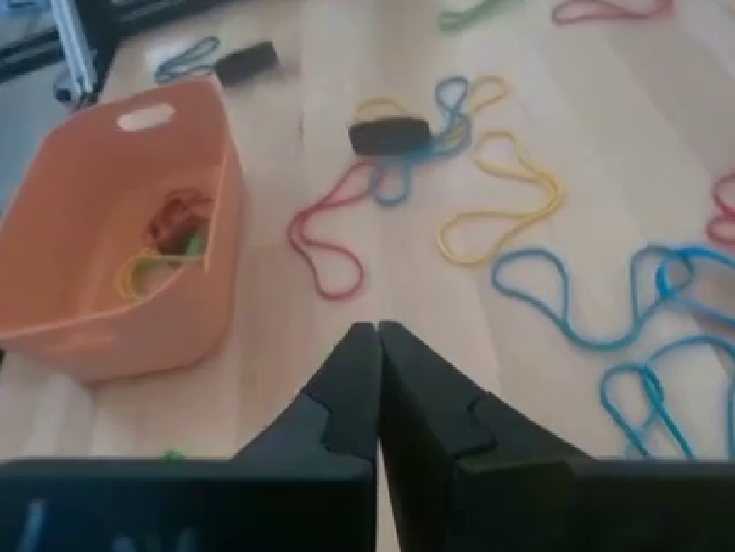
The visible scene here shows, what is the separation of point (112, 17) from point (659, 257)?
2.116 feet

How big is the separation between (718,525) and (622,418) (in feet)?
0.783

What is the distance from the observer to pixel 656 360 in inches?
10.46

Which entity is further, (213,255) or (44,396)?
(44,396)

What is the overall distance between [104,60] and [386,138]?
0.431 m

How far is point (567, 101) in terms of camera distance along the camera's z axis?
39.0cm

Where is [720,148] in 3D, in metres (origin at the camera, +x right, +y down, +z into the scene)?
(0.203, -0.074, 0.334)

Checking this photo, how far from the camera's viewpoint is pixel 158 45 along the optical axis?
2.024 feet

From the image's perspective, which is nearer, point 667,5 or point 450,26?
point 667,5

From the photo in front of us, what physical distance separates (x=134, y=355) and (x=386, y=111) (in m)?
0.264

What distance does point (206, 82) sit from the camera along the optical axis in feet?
1.220

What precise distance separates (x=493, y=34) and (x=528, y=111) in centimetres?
10.8

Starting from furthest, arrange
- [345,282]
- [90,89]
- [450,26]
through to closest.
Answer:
[90,89] > [450,26] > [345,282]

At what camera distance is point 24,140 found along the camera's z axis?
2584mm

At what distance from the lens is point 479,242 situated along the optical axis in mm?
333

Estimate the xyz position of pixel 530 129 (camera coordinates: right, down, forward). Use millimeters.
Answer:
(109, -99, 381)

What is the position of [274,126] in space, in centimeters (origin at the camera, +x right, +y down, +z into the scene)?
(-7.9, -12.6, 45.8)

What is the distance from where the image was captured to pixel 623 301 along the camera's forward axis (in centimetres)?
28.8

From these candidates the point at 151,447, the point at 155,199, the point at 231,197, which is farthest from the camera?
the point at 155,199

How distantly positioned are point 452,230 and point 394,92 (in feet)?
0.524

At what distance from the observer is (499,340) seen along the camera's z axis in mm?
290

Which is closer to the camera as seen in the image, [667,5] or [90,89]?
[667,5]

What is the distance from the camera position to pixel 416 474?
77mm
